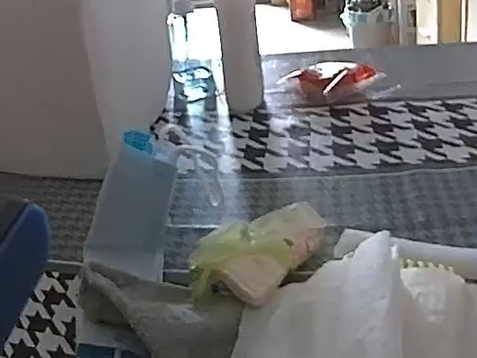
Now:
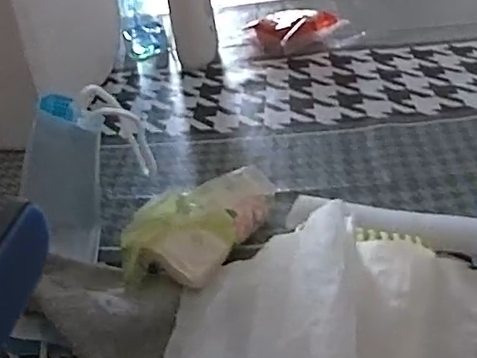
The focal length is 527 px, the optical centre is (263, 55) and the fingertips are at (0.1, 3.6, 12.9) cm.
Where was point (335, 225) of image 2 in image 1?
[383, 252]
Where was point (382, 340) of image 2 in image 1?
[421, 348]
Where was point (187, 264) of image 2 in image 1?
[250, 284]
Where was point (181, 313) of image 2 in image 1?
[243, 326]
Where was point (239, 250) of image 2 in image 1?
[293, 274]
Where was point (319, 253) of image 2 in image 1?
[371, 275]
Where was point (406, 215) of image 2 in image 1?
[439, 248]
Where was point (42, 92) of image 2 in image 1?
[114, 127]
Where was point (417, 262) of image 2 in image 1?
[450, 287]
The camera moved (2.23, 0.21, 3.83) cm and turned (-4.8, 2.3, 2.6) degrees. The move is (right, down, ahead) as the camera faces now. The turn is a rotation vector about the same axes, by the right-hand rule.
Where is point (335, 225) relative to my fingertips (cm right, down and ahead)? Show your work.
Match in image 1: (383, 252)
Lens distortion: too large to triangulate
Estimated depth ≈ 20.5 cm
Right of the camera ≈ 2.9 cm
Down from the camera ≈ 6.9 cm
From the fingertips = (right, down, depth) − fingertips = (2.9, 6.9, 20.5) − (0.1, 3.6, 12.9) = (2.8, 3.3, 7.6) cm
Would the fingertips close on that exact spot? no
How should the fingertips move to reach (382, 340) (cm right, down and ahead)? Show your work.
Match in image 1: (421, 348)
Lens distortion: too large to triangulate
Estimated depth ≈ 17.1 cm
Right of the camera ≈ 4.4 cm
Down from the camera ≈ 10.6 cm
From the fingertips = (right, down, depth) − fingertips = (4.4, 10.6, 17.1) − (0.1, 3.6, 12.9) = (4.3, 7.0, 4.2) cm
Would the fingertips close on that exact spot? no
